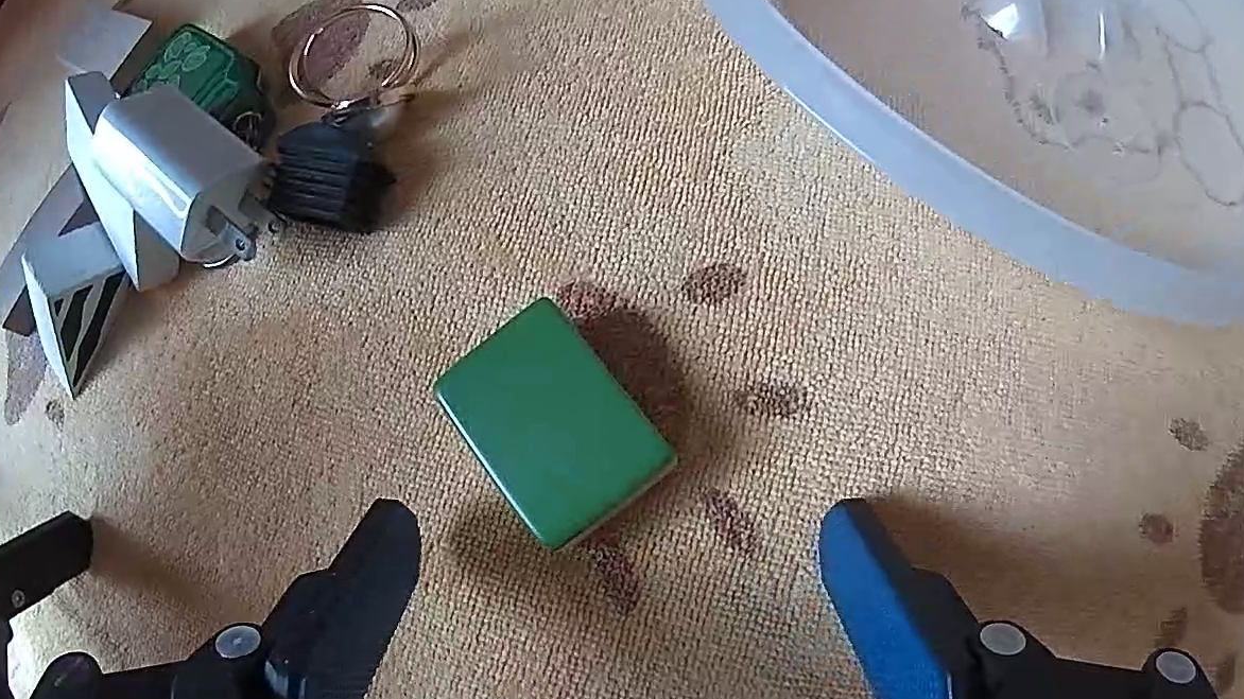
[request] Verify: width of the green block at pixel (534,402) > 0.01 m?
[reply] yes
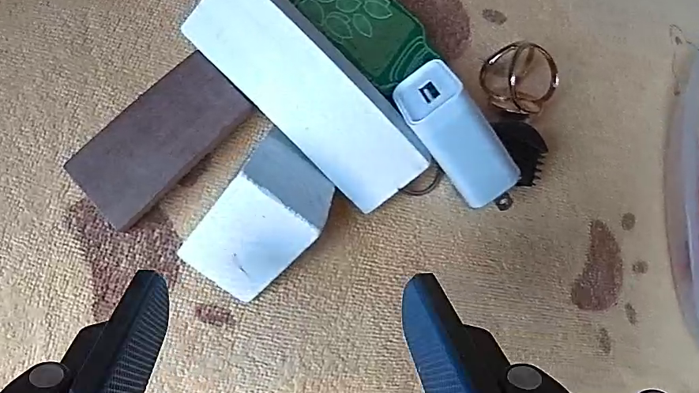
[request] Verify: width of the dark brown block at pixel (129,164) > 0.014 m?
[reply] yes
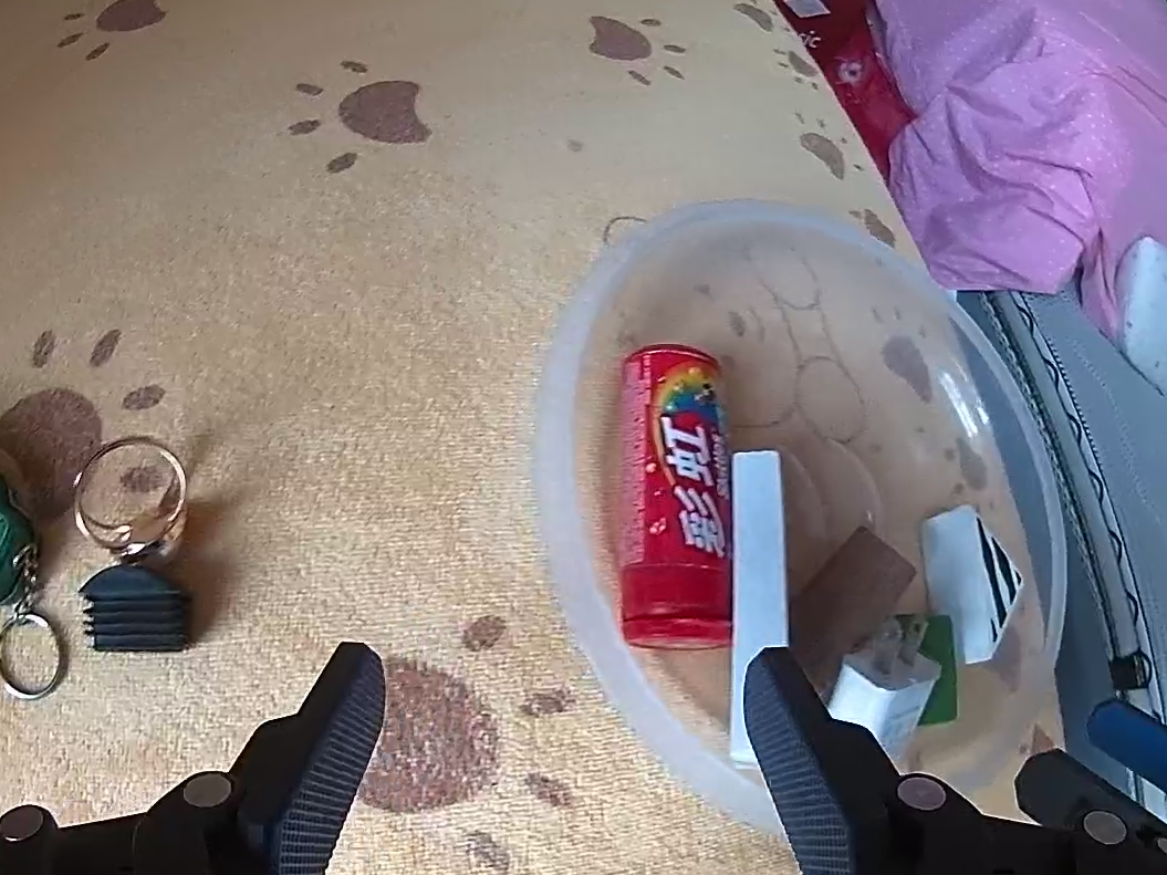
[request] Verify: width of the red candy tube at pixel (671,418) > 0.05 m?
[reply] no
